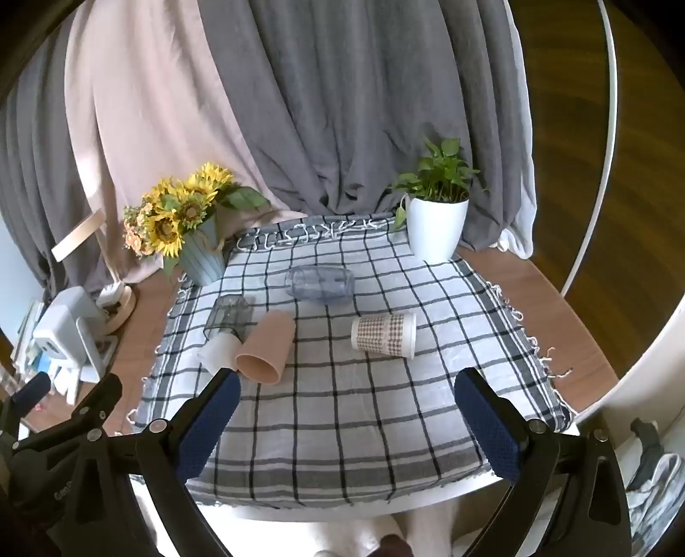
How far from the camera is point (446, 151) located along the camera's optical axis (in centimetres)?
45.8

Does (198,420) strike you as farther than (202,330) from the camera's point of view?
No

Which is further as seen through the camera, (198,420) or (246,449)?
(246,449)

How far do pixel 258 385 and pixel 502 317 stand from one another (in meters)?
0.44

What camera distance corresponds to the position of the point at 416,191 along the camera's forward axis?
1.564 feet

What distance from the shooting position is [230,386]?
0.09m

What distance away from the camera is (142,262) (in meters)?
0.65

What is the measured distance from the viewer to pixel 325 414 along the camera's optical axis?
336mm

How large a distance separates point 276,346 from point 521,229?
61.7 centimetres

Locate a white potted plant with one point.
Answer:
(436, 214)

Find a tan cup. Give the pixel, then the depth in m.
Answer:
(266, 347), 0.353 m

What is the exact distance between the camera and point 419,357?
39.2cm

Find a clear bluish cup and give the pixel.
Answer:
(320, 283)

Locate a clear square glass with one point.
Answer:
[226,321]

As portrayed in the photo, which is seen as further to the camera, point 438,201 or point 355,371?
point 438,201

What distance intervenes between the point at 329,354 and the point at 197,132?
0.56 m

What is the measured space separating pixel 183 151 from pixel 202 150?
0.06m

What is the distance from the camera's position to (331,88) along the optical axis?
45.6 cm

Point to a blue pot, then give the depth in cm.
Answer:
(203,259), 52.9 cm

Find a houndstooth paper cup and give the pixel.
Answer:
(384, 334)

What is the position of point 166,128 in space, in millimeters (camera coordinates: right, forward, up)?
(-429, 425, 396)

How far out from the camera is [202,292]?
21.99 inches

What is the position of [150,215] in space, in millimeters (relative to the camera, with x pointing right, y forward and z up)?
(-372, 384, 149)
